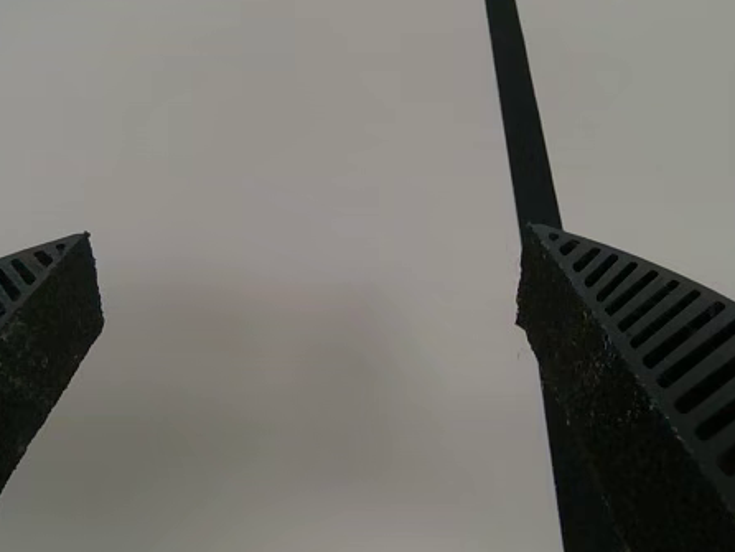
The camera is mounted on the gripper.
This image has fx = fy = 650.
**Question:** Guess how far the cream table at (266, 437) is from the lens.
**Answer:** 29.1 centimetres

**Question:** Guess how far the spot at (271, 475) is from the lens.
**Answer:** 28.1 centimetres

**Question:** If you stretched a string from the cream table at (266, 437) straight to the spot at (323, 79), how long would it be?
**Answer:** 25.8 centimetres

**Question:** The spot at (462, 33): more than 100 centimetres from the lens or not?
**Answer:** nope

